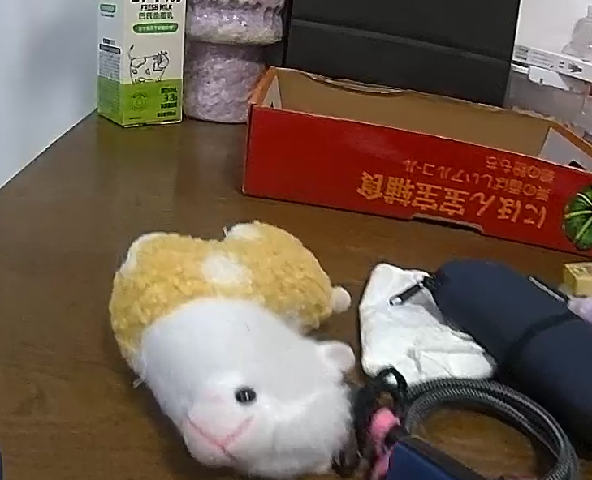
What is the true 3D distance from the point at (63, 377) to the point at (561, 321)?
A. 13.6 cm B. 23.5 cm C. 40.5 cm
B
Tell me the distance from the viewpoint to the point at (561, 321).
A. 40.2 cm B. 27.7 cm
B
From the camera, how far is the point at (63, 377)?
A. 34.4 cm B. 49.2 cm C. 24.1 cm D. 70.3 cm
C
How much distance separates the camera from the point at (88, 260)?
A. 33.9 cm B. 18.1 cm C. 9.6 cm D. 63.7 cm
A
